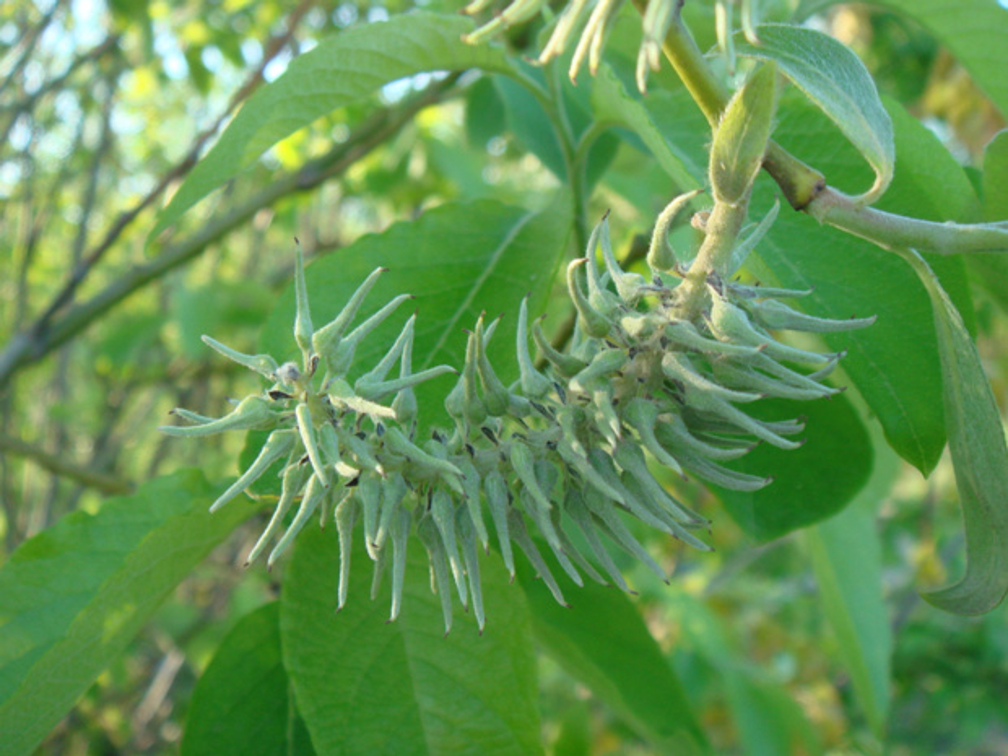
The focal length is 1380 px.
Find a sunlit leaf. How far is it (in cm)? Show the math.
Location: (332, 90)
Endpoints: (150, 236), (462, 18)
Span in the image = √((462 − 150)² + (236 − 18)²) = 381 px
Actual span ≈ 3.0 cm
Depth = focal length × actual span ÷ span in the image = 1380 × 3.0 ÷ 381 = 10.9 cm
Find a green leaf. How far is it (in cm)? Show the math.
Location: (873, 273)
Endpoints: (812, 108), (922, 472)
Span in the image = √((922 − 812)² + (472 − 108)²) = 380 px
Actual span ≈ 2.8 cm
Depth = focal length × actual span ÷ span in the image = 1380 × 2.8 ÷ 380 = 10.2 cm
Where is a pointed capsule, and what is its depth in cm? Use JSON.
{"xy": [800, 319], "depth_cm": 8.4}
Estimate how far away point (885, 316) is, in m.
0.100
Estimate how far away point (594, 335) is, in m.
0.087
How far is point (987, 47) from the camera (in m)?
0.123
